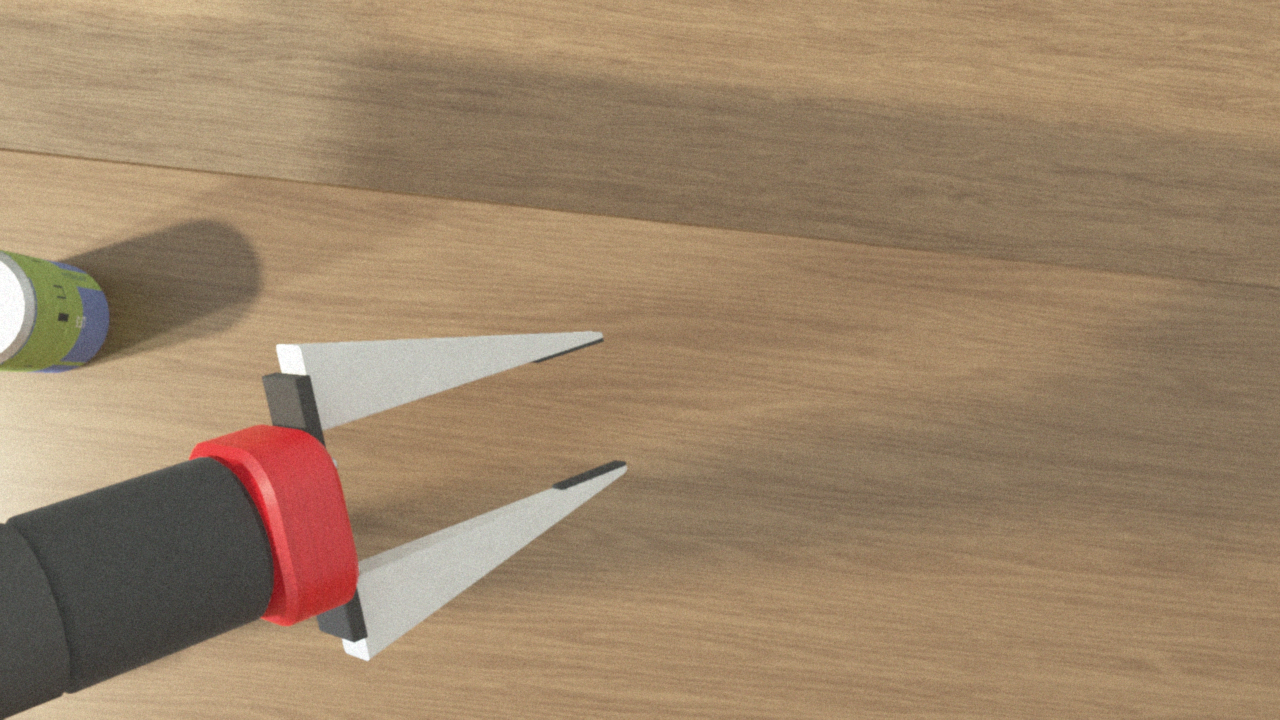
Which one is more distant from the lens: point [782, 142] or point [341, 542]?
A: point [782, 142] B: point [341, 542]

A: point [782, 142]

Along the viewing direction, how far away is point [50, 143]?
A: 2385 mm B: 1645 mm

B: 1645 mm

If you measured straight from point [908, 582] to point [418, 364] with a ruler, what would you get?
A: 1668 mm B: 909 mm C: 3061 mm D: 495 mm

D: 495 mm

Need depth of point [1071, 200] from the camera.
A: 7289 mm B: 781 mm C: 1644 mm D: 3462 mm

C: 1644 mm

